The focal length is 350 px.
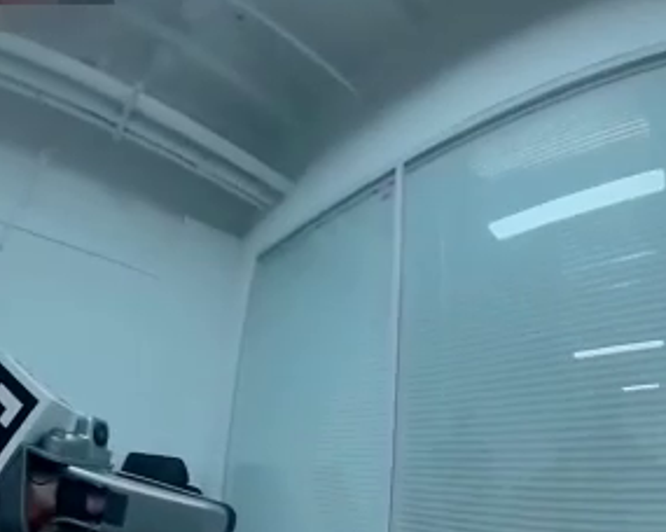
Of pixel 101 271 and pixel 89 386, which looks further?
pixel 101 271

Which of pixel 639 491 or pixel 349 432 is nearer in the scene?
pixel 639 491

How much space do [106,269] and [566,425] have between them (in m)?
2.194

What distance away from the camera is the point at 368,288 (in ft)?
4.438

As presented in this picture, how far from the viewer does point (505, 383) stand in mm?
794

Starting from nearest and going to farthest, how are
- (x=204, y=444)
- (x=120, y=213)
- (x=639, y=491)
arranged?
(x=639, y=491) → (x=204, y=444) → (x=120, y=213)

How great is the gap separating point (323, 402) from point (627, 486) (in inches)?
40.25

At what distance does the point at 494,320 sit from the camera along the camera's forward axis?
0.907 metres

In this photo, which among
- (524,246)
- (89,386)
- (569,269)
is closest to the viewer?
(569,269)

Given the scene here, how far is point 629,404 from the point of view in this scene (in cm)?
55.5

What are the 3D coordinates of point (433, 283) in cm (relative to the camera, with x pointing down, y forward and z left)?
(4.7, 112.7, -32.1)

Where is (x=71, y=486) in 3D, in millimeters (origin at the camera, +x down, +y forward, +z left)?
(114, 156, 160)

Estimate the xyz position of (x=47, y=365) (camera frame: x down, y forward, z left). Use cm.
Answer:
(38.1, 149.3, 143.2)

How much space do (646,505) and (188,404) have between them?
2.050 metres

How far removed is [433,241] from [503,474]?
78.4 centimetres

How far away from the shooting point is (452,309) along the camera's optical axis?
1.030m

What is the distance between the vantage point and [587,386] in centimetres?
64.3

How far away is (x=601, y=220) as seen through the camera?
2.638 feet

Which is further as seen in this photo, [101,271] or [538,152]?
[101,271]

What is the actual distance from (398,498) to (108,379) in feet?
5.224

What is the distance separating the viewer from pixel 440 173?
1.344m

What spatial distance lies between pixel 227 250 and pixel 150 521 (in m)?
2.318

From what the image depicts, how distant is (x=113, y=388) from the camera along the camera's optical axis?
1.637 m
